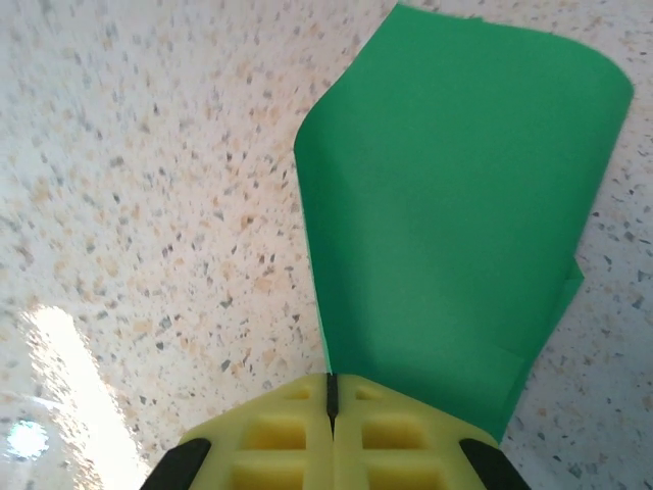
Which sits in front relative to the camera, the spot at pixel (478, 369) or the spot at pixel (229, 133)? spot at pixel (478, 369)
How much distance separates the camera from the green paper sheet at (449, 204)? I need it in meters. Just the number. 0.120
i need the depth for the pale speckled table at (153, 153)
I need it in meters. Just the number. 0.128
